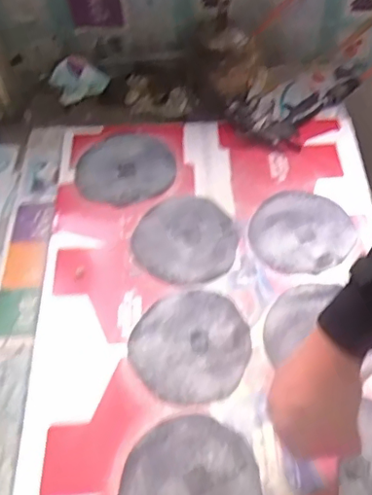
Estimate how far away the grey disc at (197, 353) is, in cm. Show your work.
Edges: (127, 346), (252, 346)
Physical span ≈ 15.3 cm
Apparent span = 252 − 127 = 125 px
Focal length ≈ 550 px
Distance from the camera = focal length × physical span ÷ apparent span = 550 × 15.3 ÷ 125 = 67.3 cm
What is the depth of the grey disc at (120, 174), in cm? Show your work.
Edges: (74, 171), (177, 171)
Physical span ≈ 15.8 cm
Apparent span = 177 − 74 = 103 px
Distance from the camera = focal length × physical span ÷ apparent span = 550 × 15.8 ÷ 103 = 84.4 cm
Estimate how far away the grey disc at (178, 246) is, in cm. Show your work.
Edges: (130, 240), (238, 240)
Physical span ≈ 15.1 cm
Apparent span = 238 − 130 = 108 px
Distance from the camera = focal length × physical span ÷ apparent span = 550 × 15.1 ÷ 108 = 76.9 cm
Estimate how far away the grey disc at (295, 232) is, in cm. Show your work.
Edges: (248, 232), (357, 232)
Physical span ≈ 15.5 cm
Apparent span = 357 − 248 = 109 px
Distance from the camera = focal length × physical span ÷ apparent span = 550 × 15.5 ÷ 109 = 78.2 cm
